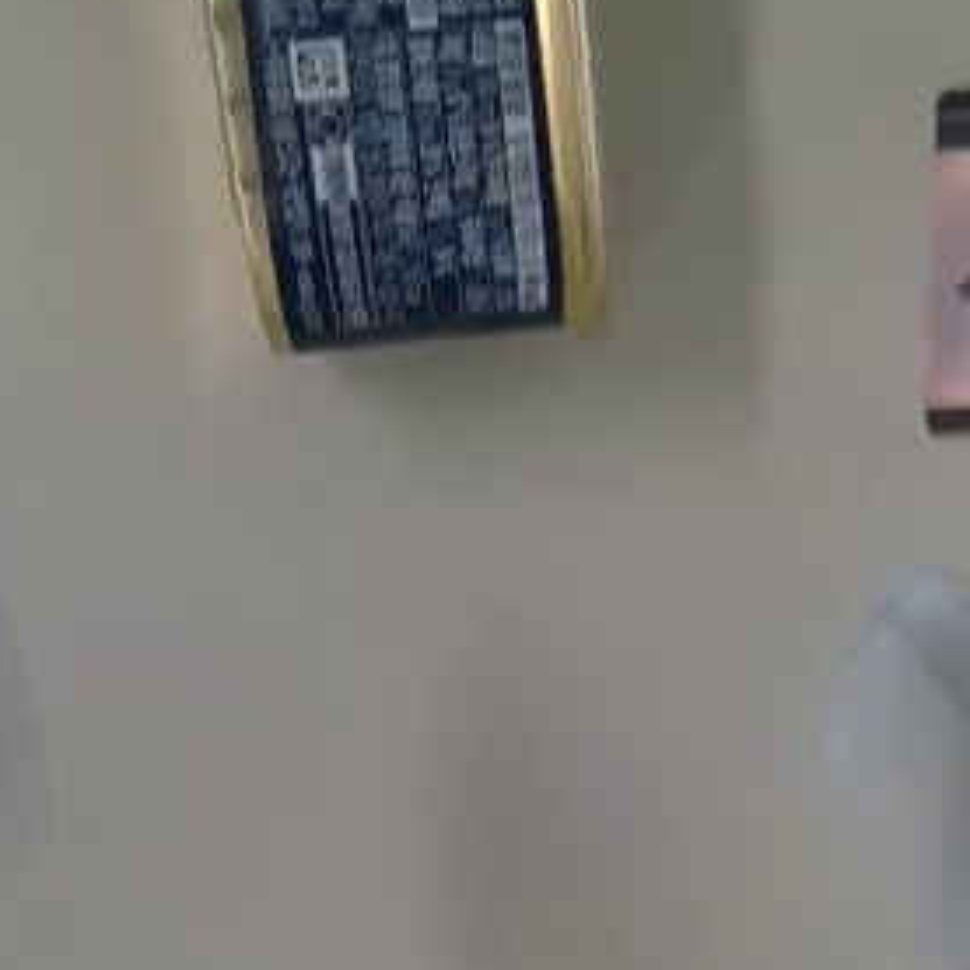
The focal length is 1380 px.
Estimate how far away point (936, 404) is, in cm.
25.6
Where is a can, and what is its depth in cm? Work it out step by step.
Position in the image: (404, 82)
Edge pixels: (220, 97), (586, 63)
Span in the image = √((586 − 220)² + (97 − 63)²) = 368 px
Real span ≈ 4.8 cm
Distance = focal length × real span ÷ span in the image = 1380 × 4.8 ÷ 368 = 18.0 cm
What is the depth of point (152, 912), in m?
0.26
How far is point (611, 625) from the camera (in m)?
0.26
